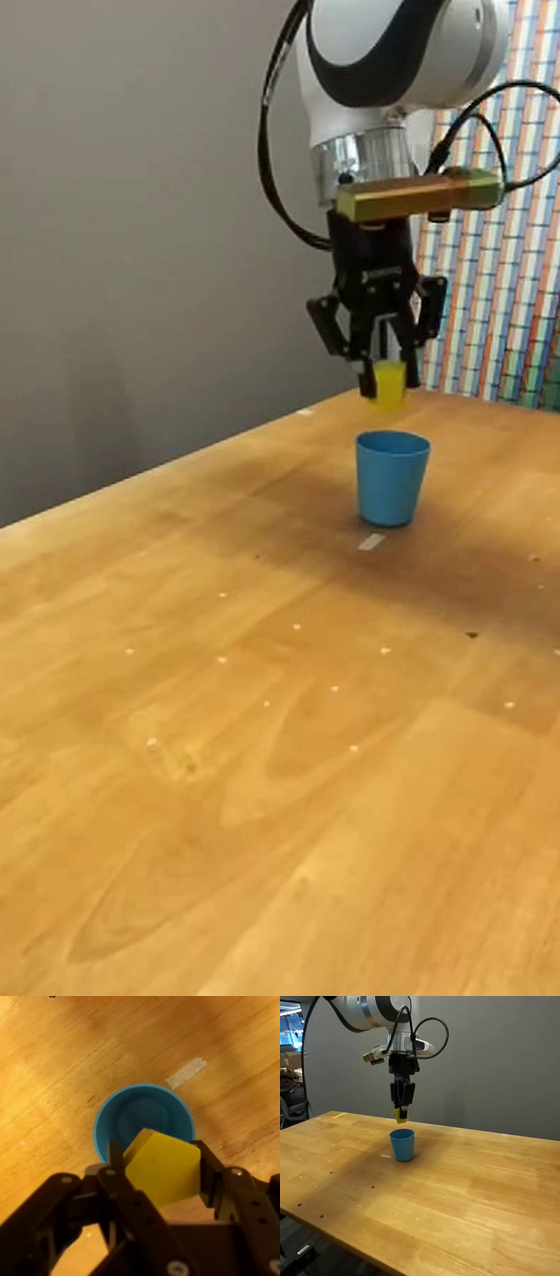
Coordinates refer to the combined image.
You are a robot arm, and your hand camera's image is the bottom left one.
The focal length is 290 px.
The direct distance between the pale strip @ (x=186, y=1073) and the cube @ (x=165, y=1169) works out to 0.18 metres.
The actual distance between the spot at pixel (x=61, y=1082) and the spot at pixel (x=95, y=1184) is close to 0.22 metres.
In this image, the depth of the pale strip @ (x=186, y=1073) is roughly 0.31 metres.
